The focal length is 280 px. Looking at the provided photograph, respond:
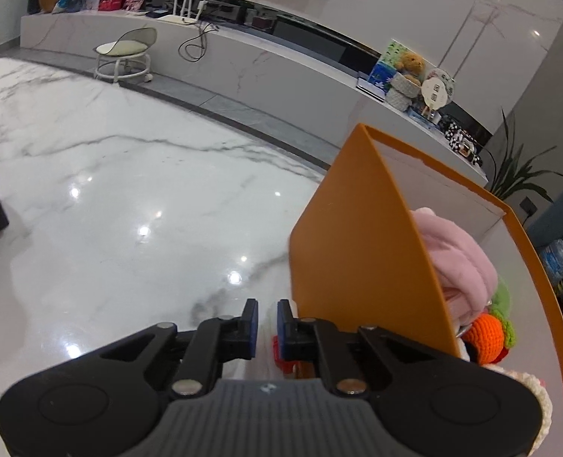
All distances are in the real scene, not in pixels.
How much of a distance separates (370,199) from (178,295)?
12.7 centimetres

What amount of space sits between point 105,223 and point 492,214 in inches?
12.95

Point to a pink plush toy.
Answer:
(458, 257)

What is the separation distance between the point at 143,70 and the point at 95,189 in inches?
48.42

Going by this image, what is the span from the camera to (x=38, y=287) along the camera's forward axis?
0.417 feet

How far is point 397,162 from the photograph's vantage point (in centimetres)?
17.4

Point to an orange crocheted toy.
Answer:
(487, 335)

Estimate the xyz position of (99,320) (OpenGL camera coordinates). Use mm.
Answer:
(-108, -54, -135)

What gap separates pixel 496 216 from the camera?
0.692ft

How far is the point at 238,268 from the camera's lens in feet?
0.645

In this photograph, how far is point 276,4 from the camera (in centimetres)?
107.6

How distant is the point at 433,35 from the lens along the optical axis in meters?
0.966

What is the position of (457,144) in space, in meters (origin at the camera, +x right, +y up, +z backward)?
(0.844, 0.406, -1.111)

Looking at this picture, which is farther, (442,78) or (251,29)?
(251,29)

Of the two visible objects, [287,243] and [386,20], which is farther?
[386,20]

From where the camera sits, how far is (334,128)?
3.998 feet

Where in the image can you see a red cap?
[286, 365]

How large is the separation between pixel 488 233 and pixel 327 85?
1.074m

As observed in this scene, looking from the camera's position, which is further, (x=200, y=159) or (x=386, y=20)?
(x=386, y=20)

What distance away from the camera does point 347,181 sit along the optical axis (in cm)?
15.1

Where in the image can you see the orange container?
(354, 242)
